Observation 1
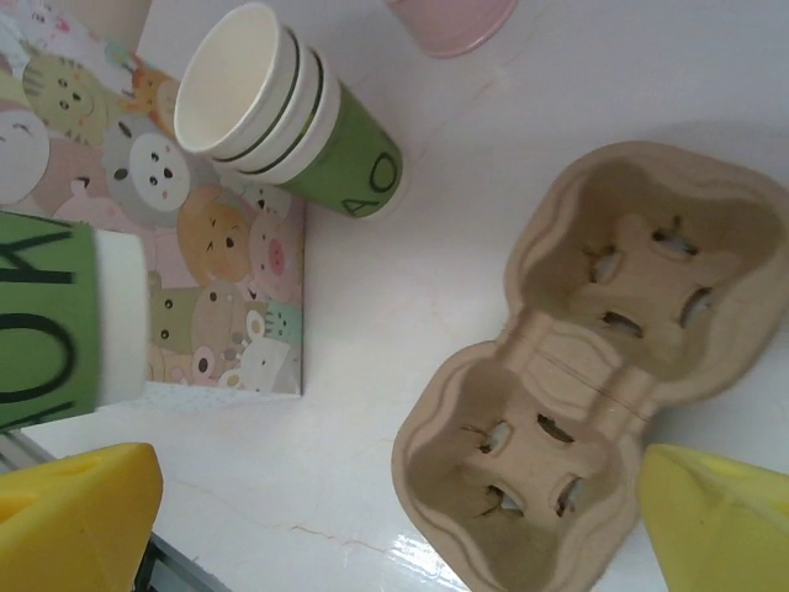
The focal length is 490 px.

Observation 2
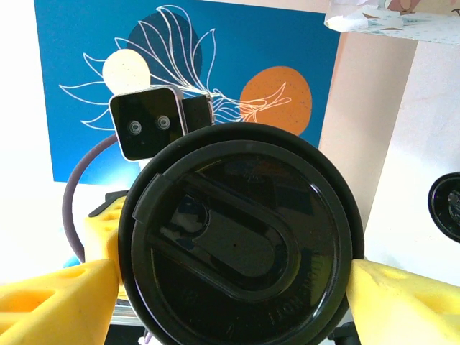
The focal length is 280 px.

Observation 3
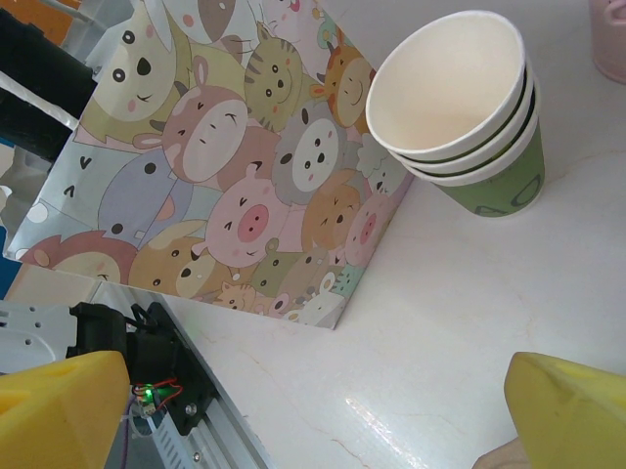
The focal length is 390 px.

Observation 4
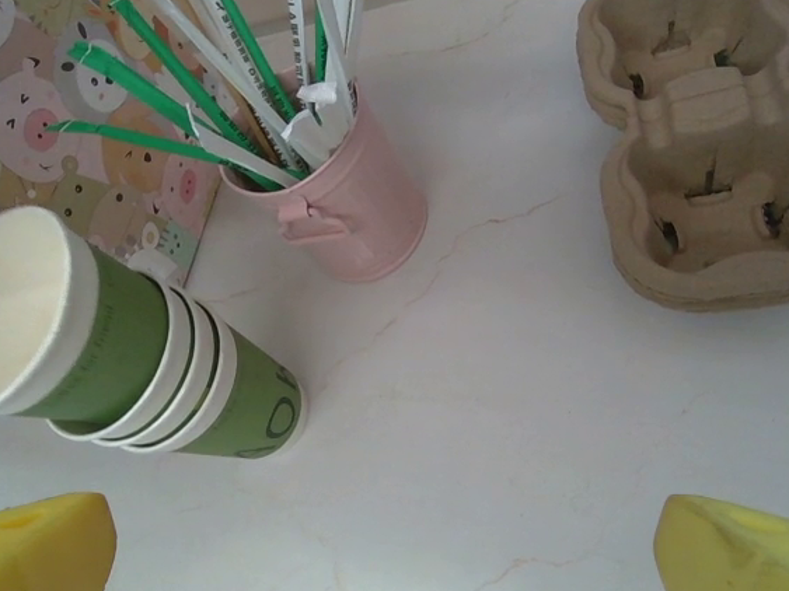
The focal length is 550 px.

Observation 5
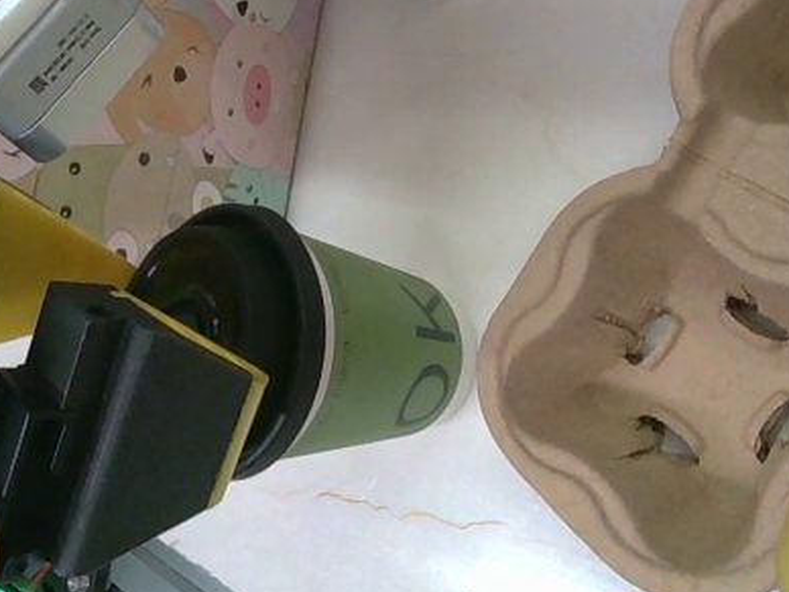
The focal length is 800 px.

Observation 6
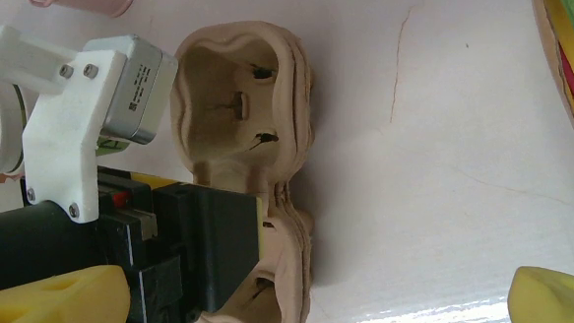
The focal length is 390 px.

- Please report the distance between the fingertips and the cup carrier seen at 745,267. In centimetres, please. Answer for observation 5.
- 15.1 centimeters away.
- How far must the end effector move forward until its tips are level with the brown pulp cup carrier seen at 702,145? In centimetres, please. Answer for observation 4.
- 22.0 centimeters ahead.
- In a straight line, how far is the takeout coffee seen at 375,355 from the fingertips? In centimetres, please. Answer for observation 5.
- About 16.1 centimeters straight-line.
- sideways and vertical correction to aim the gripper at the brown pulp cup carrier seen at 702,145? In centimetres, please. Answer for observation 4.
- 16.1 centimeters right and 3.0 centimeters up, then it's aligned.
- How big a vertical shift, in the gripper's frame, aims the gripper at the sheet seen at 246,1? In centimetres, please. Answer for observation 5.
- Moving 0.6 centimeters up aligns it.
